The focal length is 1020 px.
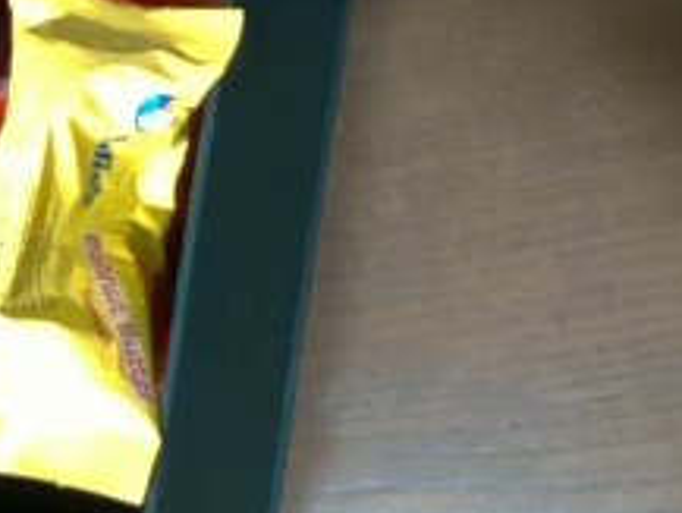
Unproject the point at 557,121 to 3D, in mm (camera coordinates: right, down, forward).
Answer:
(63, -39, 291)

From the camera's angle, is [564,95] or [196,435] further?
[564,95]

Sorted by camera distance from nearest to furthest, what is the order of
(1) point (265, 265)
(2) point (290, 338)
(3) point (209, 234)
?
(3) point (209, 234) < (1) point (265, 265) < (2) point (290, 338)

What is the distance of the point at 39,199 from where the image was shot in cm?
23.9

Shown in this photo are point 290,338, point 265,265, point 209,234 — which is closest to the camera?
point 209,234

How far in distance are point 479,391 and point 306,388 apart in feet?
0.169

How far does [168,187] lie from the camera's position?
0.805ft

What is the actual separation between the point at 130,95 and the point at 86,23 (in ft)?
0.069

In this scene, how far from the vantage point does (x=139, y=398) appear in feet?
0.771

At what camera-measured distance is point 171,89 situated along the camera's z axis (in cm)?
23.9

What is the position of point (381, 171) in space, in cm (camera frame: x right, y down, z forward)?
(1.3, -2.5, 30.4)

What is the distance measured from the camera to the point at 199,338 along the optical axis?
238 mm

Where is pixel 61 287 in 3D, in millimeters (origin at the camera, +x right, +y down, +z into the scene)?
(-63, 7, 238)

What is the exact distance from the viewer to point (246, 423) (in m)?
0.270

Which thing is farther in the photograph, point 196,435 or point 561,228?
point 561,228

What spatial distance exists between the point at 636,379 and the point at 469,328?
4.9 cm

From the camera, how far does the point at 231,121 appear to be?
0.803ft

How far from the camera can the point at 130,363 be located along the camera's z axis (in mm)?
236

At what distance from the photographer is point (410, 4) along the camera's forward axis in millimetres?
307

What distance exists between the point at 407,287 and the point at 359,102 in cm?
5.8

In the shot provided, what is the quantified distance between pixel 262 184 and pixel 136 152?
0.121 ft

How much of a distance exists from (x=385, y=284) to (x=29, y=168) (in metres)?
0.108

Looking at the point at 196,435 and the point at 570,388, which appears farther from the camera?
the point at 570,388
